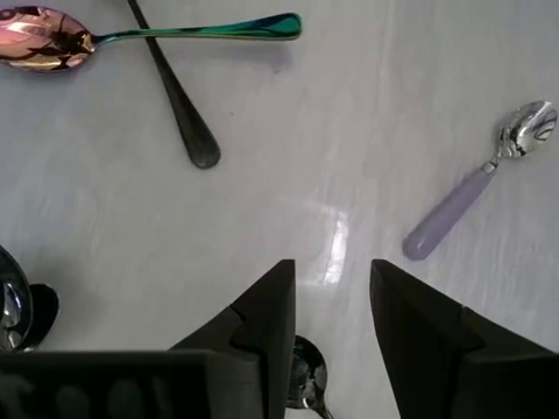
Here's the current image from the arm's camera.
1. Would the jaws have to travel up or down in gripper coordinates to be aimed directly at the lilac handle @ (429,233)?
down
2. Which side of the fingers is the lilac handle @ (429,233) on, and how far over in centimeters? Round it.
right: 8 cm
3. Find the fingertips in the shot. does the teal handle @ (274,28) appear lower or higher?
higher
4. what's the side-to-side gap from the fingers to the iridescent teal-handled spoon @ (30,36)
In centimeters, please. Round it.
left: 17 cm
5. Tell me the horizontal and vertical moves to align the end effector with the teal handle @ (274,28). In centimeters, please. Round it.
left: 3 cm / up: 8 cm
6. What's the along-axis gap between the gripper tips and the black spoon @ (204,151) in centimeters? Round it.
approximately 14 cm
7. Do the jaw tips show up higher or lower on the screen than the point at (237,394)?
higher
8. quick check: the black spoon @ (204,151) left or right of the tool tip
left
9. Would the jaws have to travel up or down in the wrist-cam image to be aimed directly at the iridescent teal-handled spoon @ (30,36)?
up
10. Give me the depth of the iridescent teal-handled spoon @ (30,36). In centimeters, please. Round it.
approximately 22 cm
